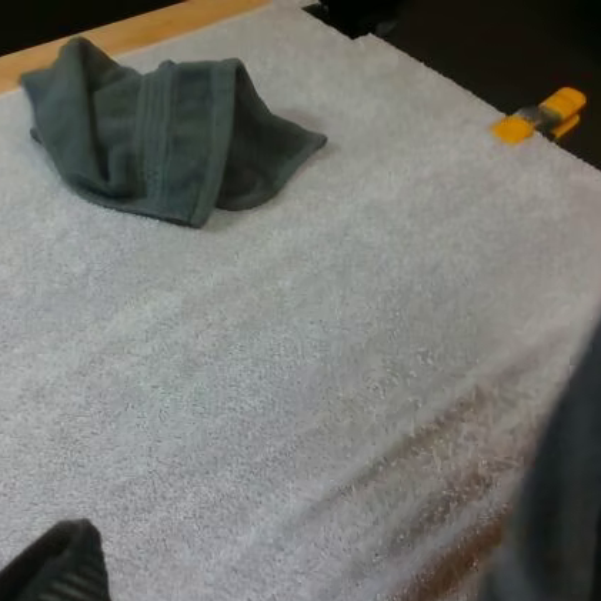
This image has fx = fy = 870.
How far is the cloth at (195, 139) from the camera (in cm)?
62.4
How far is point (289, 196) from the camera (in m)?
0.634
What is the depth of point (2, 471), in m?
0.455
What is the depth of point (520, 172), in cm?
68.7
